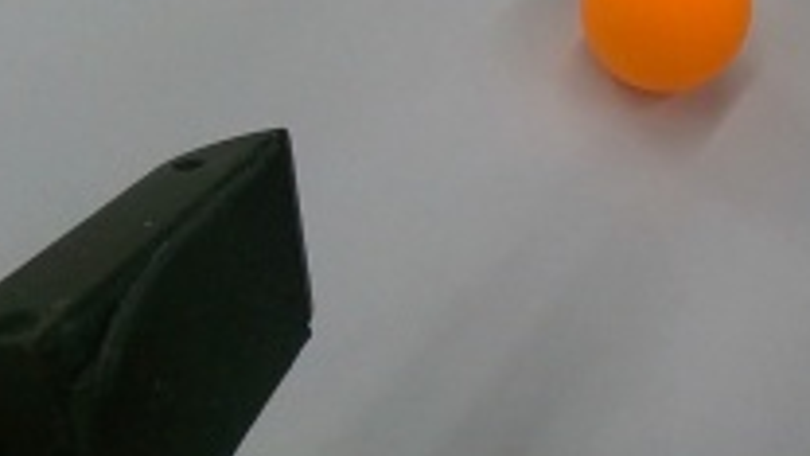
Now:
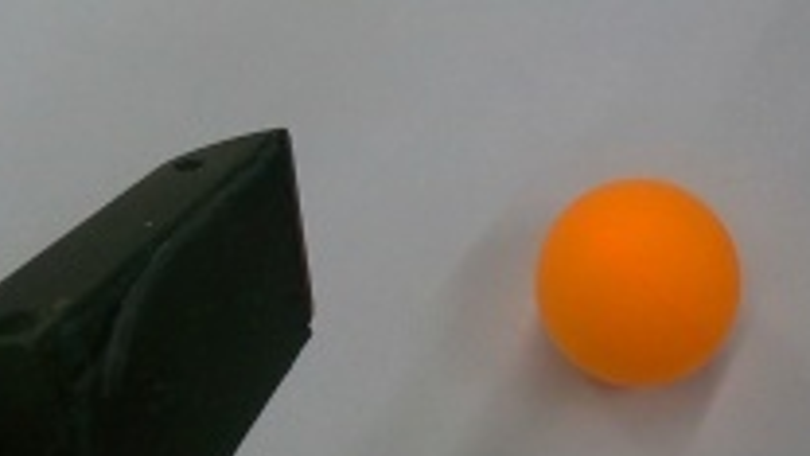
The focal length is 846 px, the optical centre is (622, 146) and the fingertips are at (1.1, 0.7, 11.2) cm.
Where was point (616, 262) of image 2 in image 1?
out of view
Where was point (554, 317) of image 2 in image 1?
[596, 30]
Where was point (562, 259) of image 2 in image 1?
out of view
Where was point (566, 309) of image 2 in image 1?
[606, 23]
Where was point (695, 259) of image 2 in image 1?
out of view
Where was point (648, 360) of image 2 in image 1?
[672, 62]
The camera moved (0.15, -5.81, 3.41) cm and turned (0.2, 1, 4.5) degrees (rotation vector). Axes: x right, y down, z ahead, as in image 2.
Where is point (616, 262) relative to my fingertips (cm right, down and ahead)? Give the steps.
In image 1: out of view, so can't triangulate
Estimated depth ~ 15.0 cm
Right of the camera = (x - centre x) * depth / focal length = (616 - 622) * 15.0 / 846 = -0.1 cm
Down from the camera = (y - centre y) * depth / focal length = (262 - 146) * 15.0 / 846 = 2.1 cm
Offset = (right, down, depth) - fingertips = (-0.1, 2.1, 15.0) - (1.1, 0.7, 11.2) = (-1.2, 1.4, 3.8) cm
Would closing now pinch that exact spot? no
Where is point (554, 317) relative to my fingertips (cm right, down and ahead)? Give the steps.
In image 1: (596, 30)
Lens distortion: small
Corrected for the turn = (596, 30) rotated by (-0.2, -1, -4.5) degrees = (572, 36)
Disparity in y = 36 - 317 = -281 px
Pixels from centre = 36 - 146 = -110 px
Depth = (focal length * move down - pixels from centre * move ahead) / disparity = (846 * (-5.81) - (-110) * 3.41) / (-281) = (-4915.26 - (-375.1)) / (-281) = -4540.16 / (-281) = 16.2 cm
Right of the camera = (x - centre x) * depth / focal length = (554 - 622) * 16.2 / 846 = -1.3 cm
Down from the camera = (y - centre y) * depth / focal length = (317 - 146) * 16.2 / 846 = 3.3 cm
Offset = (right, down, depth) - fingertips = (-1.3, 3.3, 16.2) - (1.1, 0.7, 11.2) = (-2.4, 2.6, 5.0) cm
Would closing now pinch that exact spot? no
